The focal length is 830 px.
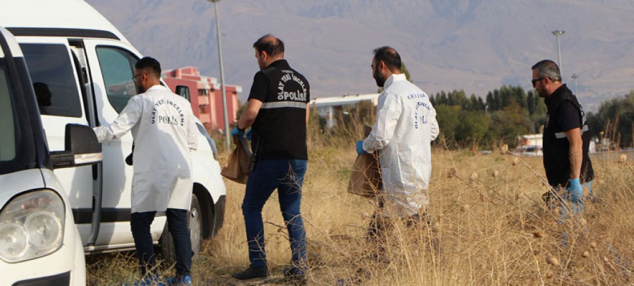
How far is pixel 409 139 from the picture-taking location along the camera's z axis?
578 cm

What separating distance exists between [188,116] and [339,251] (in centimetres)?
168

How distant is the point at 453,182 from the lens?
5.69m

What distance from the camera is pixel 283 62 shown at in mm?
6227

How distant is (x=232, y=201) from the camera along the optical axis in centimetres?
989

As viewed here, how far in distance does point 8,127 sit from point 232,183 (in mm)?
7222

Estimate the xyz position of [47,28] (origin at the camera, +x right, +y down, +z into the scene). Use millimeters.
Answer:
(-1972, -837, 6062)

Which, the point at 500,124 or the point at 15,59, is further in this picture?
the point at 500,124

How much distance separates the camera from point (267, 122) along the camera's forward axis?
6137 millimetres

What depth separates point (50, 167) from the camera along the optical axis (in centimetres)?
423

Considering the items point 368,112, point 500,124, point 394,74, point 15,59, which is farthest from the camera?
point 500,124

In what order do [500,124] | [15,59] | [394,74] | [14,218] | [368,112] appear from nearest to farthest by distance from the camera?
[14,218] < [15,59] < [394,74] < [368,112] < [500,124]

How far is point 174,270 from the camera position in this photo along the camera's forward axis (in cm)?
673

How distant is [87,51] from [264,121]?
145cm

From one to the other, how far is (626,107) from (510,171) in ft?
81.3

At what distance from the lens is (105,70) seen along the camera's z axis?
21.0 feet

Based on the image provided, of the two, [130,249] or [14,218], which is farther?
[130,249]

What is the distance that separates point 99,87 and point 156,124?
27.8 inches

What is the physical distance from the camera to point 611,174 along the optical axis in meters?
8.16

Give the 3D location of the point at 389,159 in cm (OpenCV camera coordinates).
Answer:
(50, 11, 579)

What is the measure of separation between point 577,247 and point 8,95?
3441 millimetres

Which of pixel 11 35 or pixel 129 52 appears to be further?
pixel 129 52

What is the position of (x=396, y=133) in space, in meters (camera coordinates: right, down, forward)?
(0.56, -0.07, 5.79)
